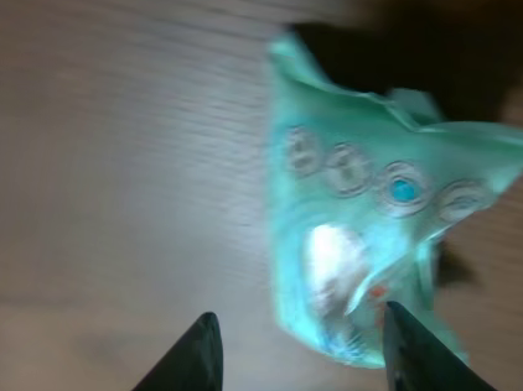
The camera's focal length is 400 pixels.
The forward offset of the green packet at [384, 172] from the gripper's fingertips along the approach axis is 0.024 m.
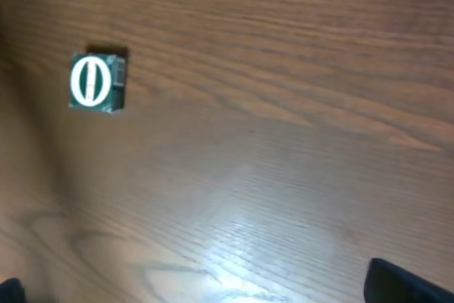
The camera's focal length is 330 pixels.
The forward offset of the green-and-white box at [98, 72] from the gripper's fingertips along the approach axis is 0.322 m.
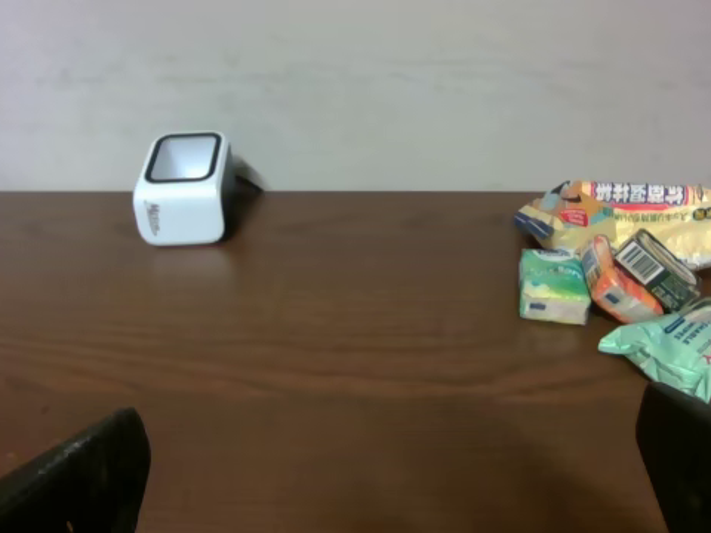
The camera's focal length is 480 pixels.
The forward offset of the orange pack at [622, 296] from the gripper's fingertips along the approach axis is 0.253 m.
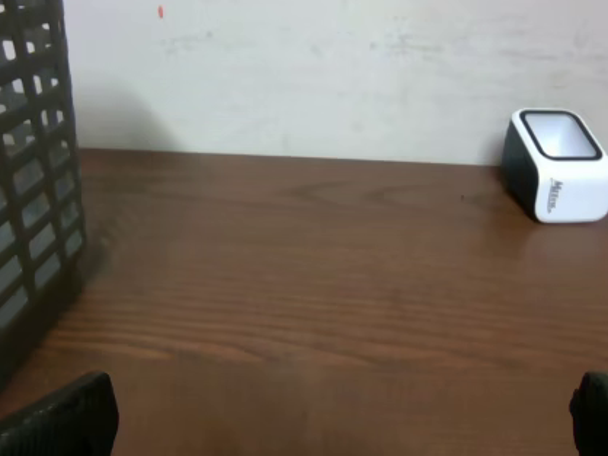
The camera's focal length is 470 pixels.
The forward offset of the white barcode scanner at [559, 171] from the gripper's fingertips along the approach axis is 0.381 m.
